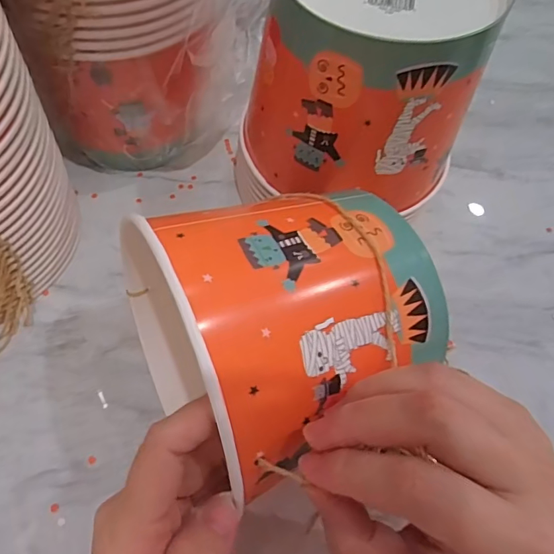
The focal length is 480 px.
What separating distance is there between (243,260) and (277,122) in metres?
0.138

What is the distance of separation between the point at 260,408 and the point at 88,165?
301mm

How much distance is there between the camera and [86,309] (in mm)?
354

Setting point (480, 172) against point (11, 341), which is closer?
point (11, 341)

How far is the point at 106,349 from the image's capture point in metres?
0.343

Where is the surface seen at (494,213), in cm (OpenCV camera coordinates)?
(18.5, -5.6, 43.4)

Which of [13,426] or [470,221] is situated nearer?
[13,426]

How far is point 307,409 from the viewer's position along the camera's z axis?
0.219m

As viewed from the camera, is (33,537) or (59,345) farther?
(59,345)

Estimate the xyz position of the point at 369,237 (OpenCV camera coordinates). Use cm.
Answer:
(4.6, -2.0, 24.7)

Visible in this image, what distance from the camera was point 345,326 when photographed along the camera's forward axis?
22.6 cm

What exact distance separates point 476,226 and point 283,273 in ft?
0.883

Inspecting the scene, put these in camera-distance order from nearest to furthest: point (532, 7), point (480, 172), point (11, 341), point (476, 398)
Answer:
point (476, 398), point (11, 341), point (480, 172), point (532, 7)

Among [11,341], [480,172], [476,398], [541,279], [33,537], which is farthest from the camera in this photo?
[480,172]

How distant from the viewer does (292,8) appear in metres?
0.254

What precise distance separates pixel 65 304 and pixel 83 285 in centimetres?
2.0

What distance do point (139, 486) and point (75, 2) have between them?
0.258 m

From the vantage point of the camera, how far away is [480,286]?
1.318 feet

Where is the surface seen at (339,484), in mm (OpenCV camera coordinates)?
(22, 77, 186)

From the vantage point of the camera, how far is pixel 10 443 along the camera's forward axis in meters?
0.304

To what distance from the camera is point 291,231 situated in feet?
0.773

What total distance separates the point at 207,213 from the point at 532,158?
1.217ft

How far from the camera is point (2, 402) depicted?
1.029 ft
